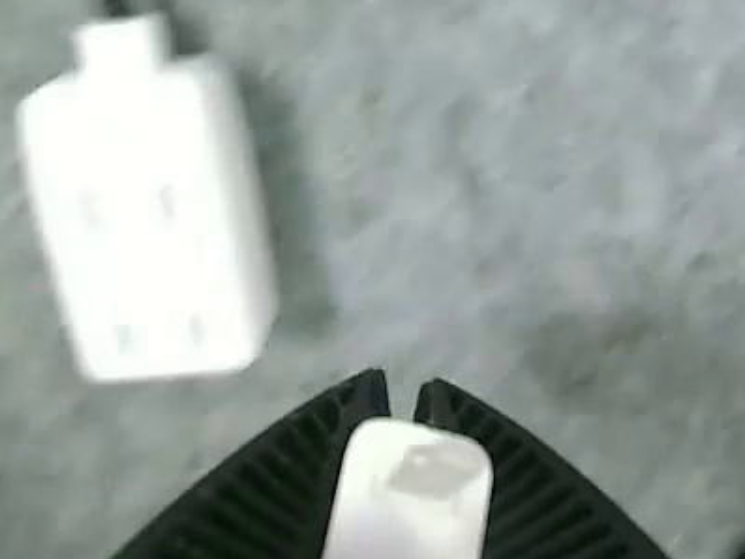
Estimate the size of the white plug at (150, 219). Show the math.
True size ≈ 5.7 cm
Edges: (117, 21), (176, 374)
Apparent size = √((176 − 117)² + (374 − 21)²) = 358 px
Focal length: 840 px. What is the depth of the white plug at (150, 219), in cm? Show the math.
Depth = focal length × true size ÷ apparent size = 840 × 5.7 ÷ 358 = 13.4 cm
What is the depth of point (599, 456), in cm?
17.6
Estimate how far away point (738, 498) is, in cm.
18.1
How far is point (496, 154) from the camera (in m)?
0.148
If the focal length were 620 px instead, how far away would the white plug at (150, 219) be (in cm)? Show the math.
Depth = focal length × true size ÷ apparent size = 620 × 5.7 ÷ 358 = 9.9 cm
